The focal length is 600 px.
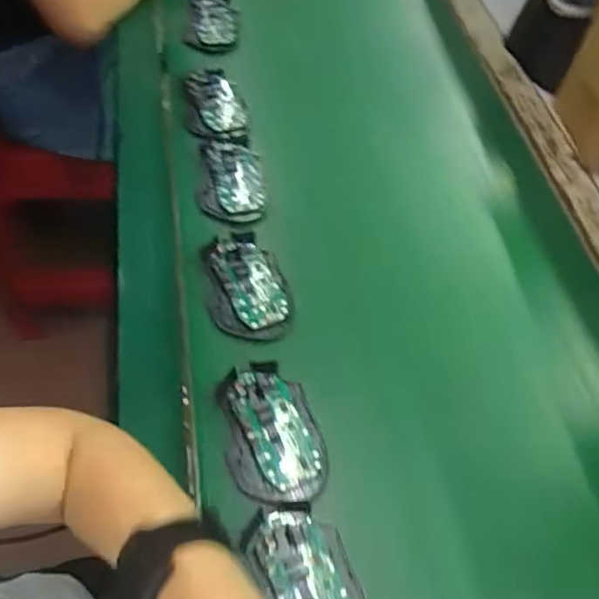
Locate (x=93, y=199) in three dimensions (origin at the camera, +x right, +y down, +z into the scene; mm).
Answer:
(-404, -195, 1188)

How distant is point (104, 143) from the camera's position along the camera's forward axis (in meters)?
1.139

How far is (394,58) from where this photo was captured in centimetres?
79.4

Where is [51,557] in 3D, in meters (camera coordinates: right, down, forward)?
(-0.237, 0.246, 0.577)

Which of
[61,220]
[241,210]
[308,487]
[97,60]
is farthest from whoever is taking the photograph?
[61,220]

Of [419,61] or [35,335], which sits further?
[35,335]

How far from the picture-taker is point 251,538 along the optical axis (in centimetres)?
42.8

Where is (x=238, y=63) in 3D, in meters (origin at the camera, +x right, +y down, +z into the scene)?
(-0.082, -0.315, 0.810)

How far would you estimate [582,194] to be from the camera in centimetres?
65.0

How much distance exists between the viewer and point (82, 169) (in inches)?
46.07

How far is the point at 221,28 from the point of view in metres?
0.841

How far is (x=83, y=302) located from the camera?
126.2 centimetres

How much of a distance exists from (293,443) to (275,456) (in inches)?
0.69

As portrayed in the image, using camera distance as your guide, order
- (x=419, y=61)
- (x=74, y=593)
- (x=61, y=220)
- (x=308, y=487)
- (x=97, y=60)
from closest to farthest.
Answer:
(x=308, y=487) → (x=74, y=593) → (x=419, y=61) → (x=97, y=60) → (x=61, y=220)

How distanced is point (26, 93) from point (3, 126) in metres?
0.086

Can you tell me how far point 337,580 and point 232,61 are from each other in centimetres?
66.0

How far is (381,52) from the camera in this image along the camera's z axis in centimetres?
79.9

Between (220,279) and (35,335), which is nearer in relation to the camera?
(220,279)

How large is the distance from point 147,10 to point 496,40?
50.0cm

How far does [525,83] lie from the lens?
0.786 m

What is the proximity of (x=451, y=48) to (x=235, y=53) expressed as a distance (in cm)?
28.6

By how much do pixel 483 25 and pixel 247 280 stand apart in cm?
55.8
